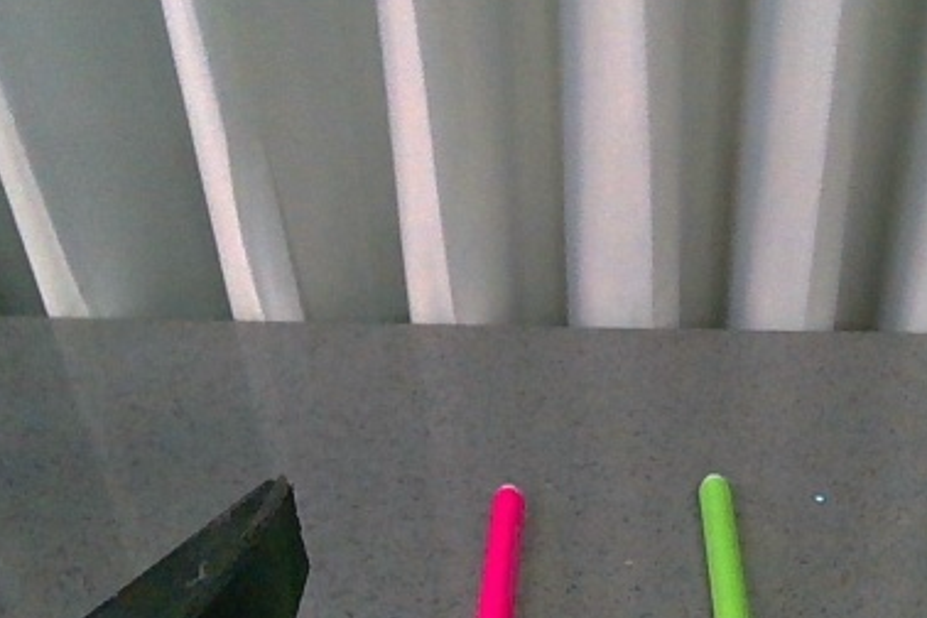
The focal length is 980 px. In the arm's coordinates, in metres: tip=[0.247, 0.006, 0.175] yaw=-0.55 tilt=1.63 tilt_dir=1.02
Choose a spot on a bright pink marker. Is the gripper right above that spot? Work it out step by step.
Bright pink marker: at (501, 557)
Spot straight below the gripper: below the picture
Gap right in the picture ≈ -0.063 m
Gap up in the picture ≈ 0.273 m
Picture right, in the arm's axes = (cos(yaw), sin(yaw)) = (cos(-0.55), sin(-0.55)) = (0.853, -0.523)
Picture up, in the arm's axes = (-sin(yaw), cos(yaw)) = (0.523, 0.853)
Move = gap right × picture right + gap up × picture up = -0.063 × (0.853, -0.523) + 0.273 × (0.523, 0.853) = (0.089, 0.266) m
New position = tip + move = (0.247, 0.006) + (0.089, 0.266) = (0.336, 0.272) m
Length of the move = √(0.089² + 0.266²) = 0.280 m
Lined up (within 0.02 m)? 0.280 ≥ 0.02, so no
